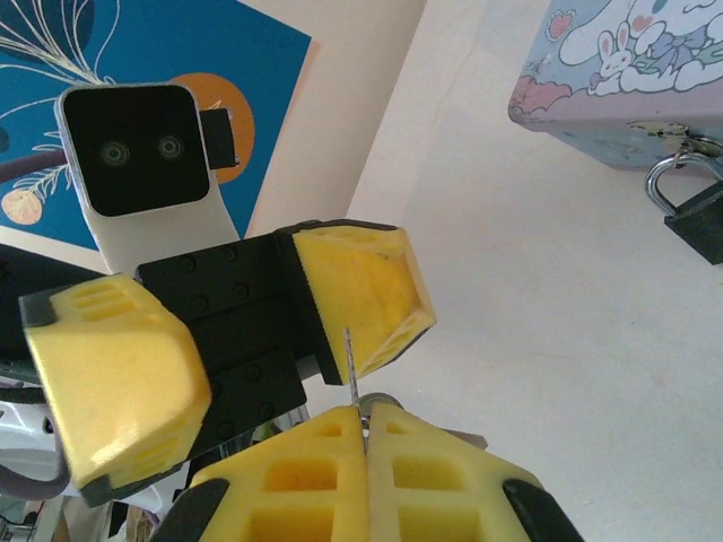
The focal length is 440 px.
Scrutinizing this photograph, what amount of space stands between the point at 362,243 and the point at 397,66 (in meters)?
0.663

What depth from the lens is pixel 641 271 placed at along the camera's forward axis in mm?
224

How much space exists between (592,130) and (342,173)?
0.562 m

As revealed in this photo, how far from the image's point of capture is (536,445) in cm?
25.1

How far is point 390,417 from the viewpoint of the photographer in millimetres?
85

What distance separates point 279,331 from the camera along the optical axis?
0.573 feet

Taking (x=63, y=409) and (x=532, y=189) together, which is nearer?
(x=63, y=409)

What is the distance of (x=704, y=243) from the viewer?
0.184m

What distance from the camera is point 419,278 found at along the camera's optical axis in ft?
0.395

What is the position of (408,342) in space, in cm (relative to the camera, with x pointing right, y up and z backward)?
(1.7, -2.4, -14.6)

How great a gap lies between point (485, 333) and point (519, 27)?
0.278 metres

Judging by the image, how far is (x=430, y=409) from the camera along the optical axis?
0.352m

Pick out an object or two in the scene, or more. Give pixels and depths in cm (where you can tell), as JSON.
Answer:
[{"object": "key", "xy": [354, 386]}, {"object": "pale blue tin", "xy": [615, 84], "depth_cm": 17.6}, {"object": "padlock", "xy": [698, 216], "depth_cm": 17.9}]

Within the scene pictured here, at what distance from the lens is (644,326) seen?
8.44 inches

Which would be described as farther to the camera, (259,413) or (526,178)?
(526,178)

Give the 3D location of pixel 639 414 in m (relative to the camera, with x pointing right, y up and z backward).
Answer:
(0.132, -0.068, -0.204)

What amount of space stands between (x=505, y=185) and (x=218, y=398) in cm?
27.5

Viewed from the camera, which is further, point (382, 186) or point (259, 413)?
point (382, 186)
